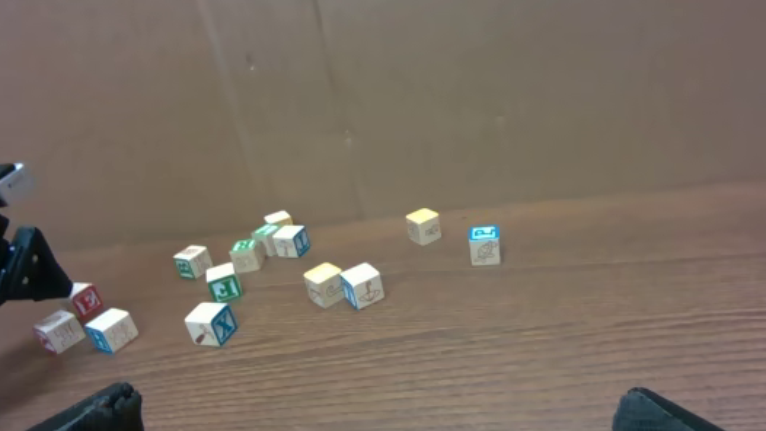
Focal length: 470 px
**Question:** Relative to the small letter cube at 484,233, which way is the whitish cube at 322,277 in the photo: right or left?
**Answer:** Left

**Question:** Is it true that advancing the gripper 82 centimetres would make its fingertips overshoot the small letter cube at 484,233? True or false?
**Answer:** True

